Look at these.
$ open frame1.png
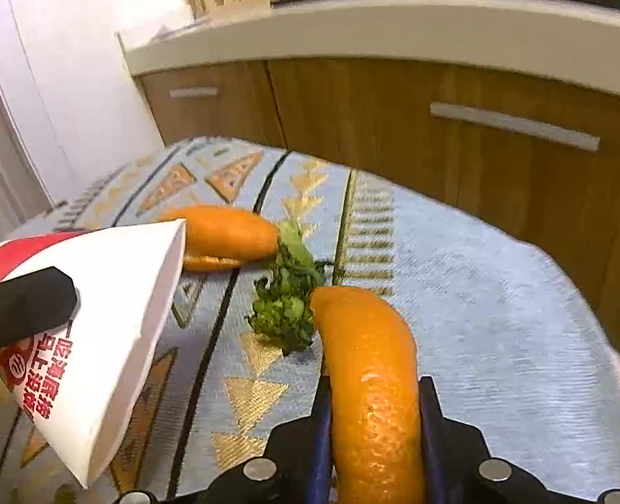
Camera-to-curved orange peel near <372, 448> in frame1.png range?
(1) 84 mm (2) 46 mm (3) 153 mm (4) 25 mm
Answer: (1)
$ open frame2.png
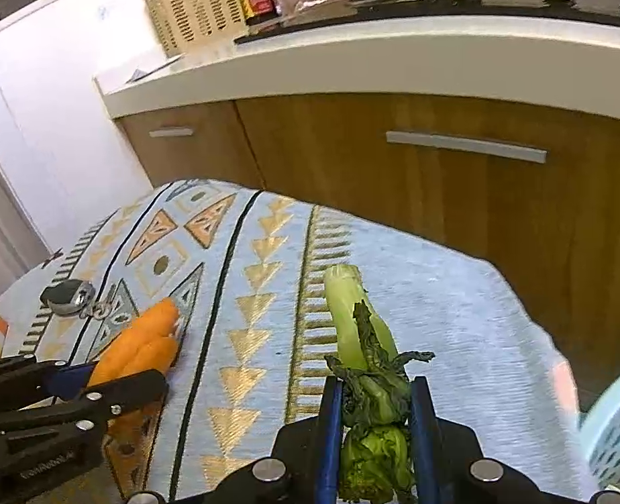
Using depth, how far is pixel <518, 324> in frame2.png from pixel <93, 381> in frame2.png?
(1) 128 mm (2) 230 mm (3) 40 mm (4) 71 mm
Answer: (2)
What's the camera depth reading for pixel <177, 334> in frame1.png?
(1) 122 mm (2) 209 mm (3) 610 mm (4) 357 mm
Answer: (2)
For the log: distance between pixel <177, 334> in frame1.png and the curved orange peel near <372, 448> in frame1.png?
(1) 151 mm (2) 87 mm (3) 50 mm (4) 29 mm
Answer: (1)
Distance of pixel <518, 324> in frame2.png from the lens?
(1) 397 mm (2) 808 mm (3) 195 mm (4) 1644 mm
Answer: (3)
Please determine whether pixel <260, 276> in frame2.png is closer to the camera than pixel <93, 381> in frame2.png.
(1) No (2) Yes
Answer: (1)
